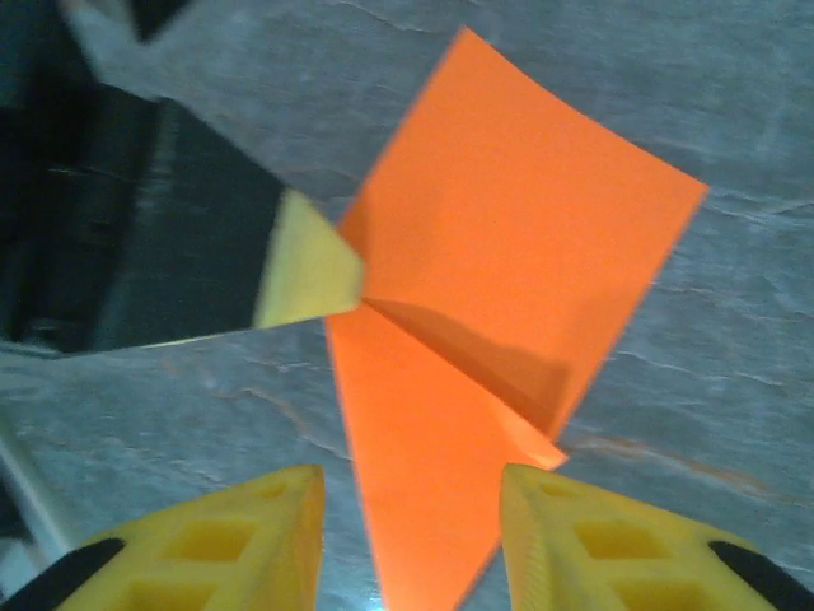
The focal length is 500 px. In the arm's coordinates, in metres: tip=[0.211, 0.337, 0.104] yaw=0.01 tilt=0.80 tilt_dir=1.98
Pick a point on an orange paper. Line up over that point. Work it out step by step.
Orange paper: at (513, 229)
Where the gripper would land: (508, 466)
Error right in the picture ~ 0.008 m
Error up in the picture ~ 0.084 m
Picture right, in the arm's axes = (cos(yaw), sin(yaw)) = (cos(0.01), sin(0.01)) = (1.000, 0.010)
Picture up, in the arm's axes = (-sin(yaw), cos(yaw)) = (-0.010, 1.000)
Move = error right * picture right + error up * picture up = 0.008 * (1.000, 0.010) + 0.084 * (-0.010, 1.000) = (0.007, 0.084) m
New position = tip + move = (0.211, 0.337) + (0.007, 0.084) = (0.218, 0.421) m
Length of the move = sqrt(0.007**2 + 0.084**2) = 0.084 m
Lined up to begin with (within 0.02 m)? 0.084 >= 0.02, so no
